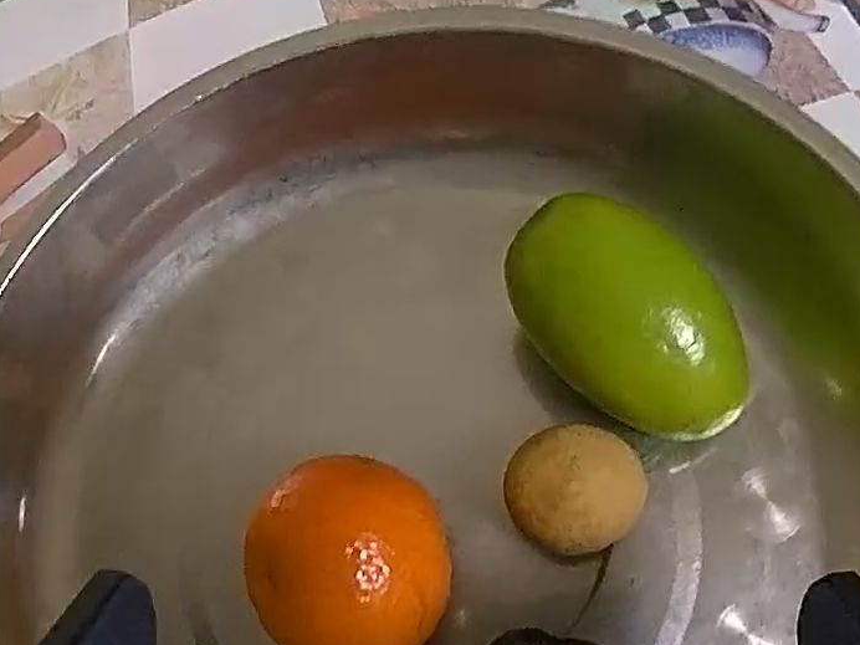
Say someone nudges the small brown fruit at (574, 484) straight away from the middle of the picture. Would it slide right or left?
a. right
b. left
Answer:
a
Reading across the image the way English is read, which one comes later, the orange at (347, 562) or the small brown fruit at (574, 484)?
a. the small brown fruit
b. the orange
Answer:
a
